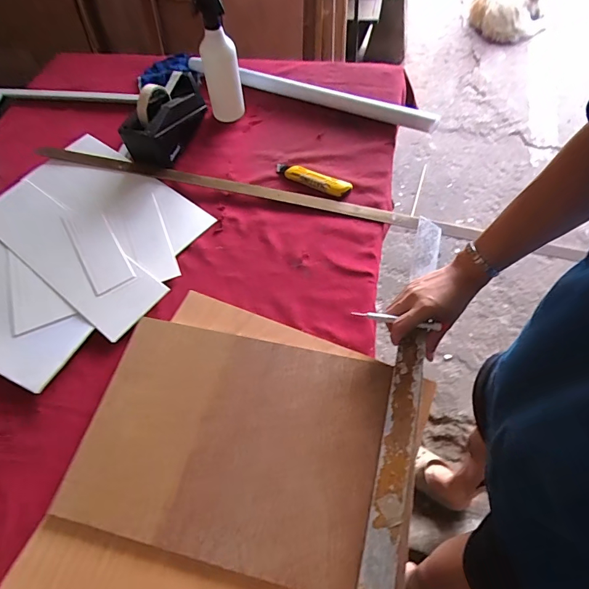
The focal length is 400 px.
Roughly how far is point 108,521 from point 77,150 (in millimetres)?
701

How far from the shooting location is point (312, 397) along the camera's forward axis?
1.790 feet

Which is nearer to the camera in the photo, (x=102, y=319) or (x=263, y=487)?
(x=263, y=487)

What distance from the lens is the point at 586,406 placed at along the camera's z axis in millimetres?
314

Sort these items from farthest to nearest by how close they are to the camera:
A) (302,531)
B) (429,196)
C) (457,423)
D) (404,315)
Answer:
(429,196)
(457,423)
(404,315)
(302,531)

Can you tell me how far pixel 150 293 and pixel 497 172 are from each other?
5.537 ft

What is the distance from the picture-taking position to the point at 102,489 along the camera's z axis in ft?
1.638

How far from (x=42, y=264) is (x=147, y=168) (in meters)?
0.265

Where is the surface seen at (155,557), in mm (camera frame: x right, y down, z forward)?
(-162, 307, 465)

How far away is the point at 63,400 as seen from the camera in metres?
0.582

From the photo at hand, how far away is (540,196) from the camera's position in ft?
1.515

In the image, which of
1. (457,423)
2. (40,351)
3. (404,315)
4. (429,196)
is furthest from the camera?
(429,196)

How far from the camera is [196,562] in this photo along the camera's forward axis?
18.08 inches

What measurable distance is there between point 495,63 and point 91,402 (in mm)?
2528

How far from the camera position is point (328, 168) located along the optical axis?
30.45 inches

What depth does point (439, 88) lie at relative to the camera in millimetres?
2093

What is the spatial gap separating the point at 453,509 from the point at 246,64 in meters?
1.279

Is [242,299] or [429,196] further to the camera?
[429,196]

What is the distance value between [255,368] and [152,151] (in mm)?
489

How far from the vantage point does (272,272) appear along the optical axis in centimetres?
65.9

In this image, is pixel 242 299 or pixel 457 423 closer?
pixel 242 299

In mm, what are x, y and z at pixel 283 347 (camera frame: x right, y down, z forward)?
(-17, 78, 581)

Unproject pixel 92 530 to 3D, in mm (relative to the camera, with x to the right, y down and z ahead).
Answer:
(-245, 287, 484)
